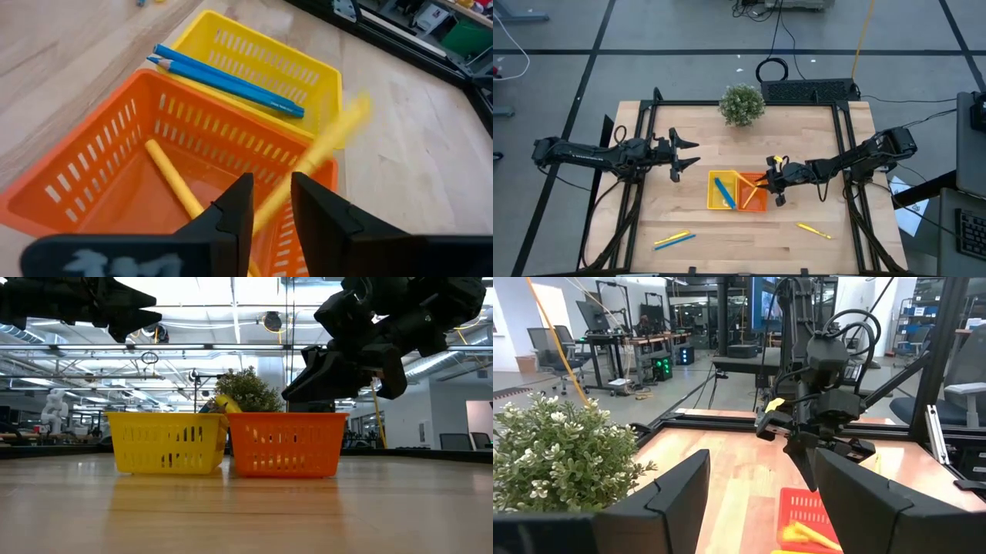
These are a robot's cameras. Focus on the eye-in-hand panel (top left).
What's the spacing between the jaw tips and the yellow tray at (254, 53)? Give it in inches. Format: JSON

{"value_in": 7.2}

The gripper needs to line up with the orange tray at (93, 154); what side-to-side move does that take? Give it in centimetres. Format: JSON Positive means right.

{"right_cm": -9.9}

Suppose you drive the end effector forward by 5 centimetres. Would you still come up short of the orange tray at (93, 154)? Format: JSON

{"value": false}

